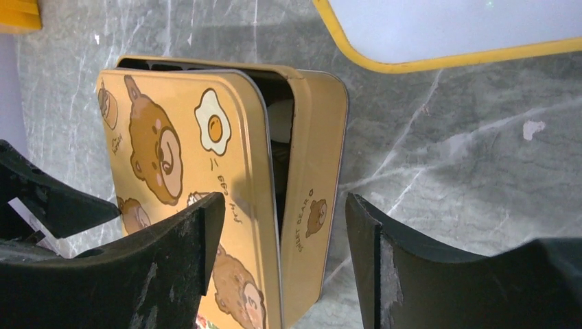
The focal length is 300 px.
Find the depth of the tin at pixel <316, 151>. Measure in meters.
0.168 meters
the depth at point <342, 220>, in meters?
0.208 meters
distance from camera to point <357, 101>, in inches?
7.3 inches
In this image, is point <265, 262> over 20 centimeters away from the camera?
no
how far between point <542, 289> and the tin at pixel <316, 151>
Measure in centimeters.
13.6 centimeters
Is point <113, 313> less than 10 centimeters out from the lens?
yes
